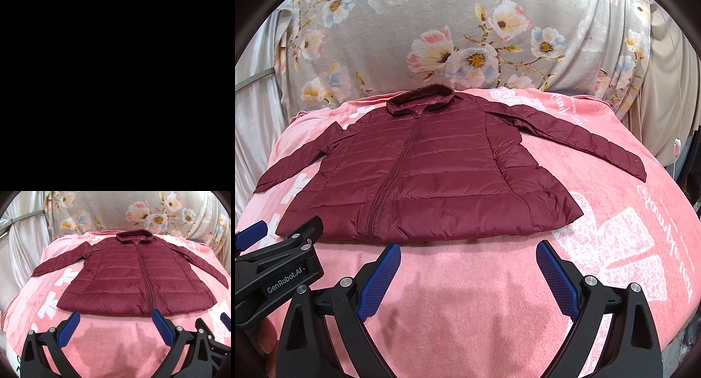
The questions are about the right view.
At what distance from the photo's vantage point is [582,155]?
35.0 centimetres

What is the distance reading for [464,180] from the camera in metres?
0.255

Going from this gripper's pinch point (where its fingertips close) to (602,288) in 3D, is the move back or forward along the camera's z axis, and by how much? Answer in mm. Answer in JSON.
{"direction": "back", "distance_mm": 71}

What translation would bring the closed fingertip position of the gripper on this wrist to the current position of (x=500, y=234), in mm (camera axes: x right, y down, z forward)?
(33, 6, 62)

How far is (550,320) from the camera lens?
13.7 centimetres

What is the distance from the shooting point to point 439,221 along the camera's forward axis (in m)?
0.197

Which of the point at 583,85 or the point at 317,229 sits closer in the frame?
the point at 317,229

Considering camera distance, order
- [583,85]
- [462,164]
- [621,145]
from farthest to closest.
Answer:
[583,85] > [621,145] > [462,164]

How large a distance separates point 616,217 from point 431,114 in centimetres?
52.3

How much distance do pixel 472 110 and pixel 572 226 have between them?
412 millimetres

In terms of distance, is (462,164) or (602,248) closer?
(602,248)

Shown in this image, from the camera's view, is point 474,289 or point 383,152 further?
point 383,152

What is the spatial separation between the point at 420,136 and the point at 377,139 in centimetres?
11.8

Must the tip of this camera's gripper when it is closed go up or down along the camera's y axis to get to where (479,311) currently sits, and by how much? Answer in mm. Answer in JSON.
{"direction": "down", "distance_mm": 79}

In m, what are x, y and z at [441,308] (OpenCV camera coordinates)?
(-0.028, 0.116, 0.156)

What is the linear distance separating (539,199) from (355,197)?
0.254 m

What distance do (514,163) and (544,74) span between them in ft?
1.990

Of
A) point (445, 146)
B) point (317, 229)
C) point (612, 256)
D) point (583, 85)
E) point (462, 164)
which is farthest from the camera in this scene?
point (583, 85)

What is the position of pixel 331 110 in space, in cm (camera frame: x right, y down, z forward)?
(-61.5, -37.6, 56.2)

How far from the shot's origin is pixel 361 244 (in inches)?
8.18

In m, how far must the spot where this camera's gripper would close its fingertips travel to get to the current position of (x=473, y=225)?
0.064

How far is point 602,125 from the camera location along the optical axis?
1.678 feet

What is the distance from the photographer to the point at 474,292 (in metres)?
0.169

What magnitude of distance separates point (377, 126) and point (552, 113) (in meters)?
0.609

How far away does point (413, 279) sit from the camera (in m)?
0.178

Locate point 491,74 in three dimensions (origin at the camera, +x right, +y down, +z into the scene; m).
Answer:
(0.094, -0.496, 0.625)

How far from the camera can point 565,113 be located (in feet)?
1.872
